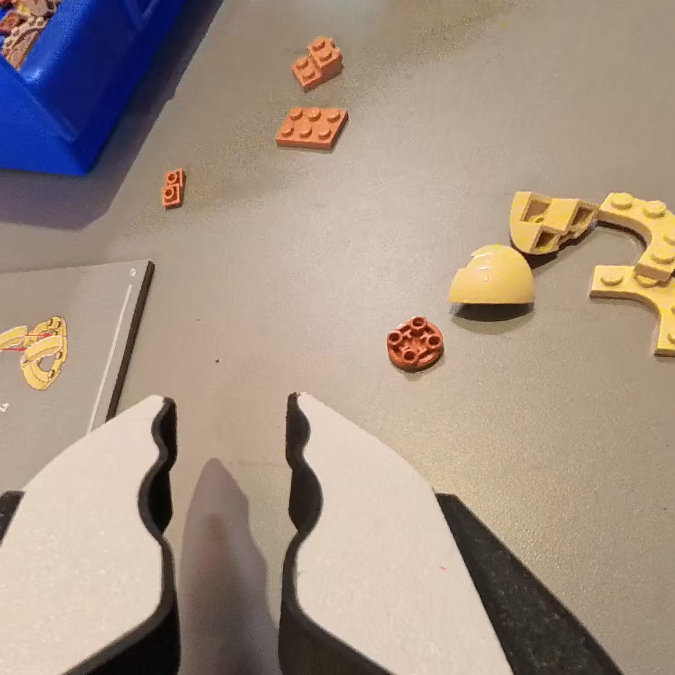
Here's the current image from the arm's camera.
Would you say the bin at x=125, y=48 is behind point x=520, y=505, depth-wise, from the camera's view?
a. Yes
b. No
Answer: a
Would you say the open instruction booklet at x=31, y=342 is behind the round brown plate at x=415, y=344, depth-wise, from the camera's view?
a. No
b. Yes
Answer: b
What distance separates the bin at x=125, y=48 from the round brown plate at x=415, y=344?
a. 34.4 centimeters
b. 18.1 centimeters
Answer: b
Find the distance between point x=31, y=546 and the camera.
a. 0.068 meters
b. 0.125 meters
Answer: a
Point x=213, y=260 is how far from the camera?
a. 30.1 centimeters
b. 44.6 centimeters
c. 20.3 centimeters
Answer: c
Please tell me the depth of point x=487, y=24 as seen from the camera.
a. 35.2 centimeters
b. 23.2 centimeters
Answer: b
